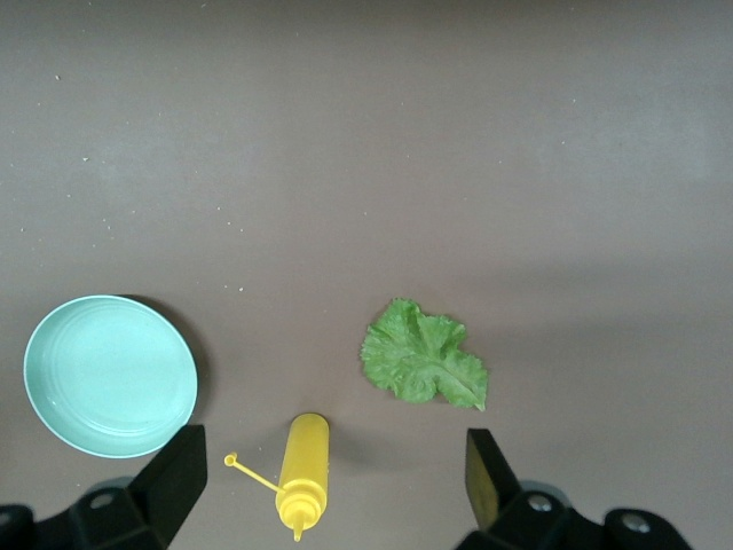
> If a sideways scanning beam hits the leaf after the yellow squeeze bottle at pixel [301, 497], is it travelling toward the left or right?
right
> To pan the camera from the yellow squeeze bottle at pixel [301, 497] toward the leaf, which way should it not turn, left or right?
left
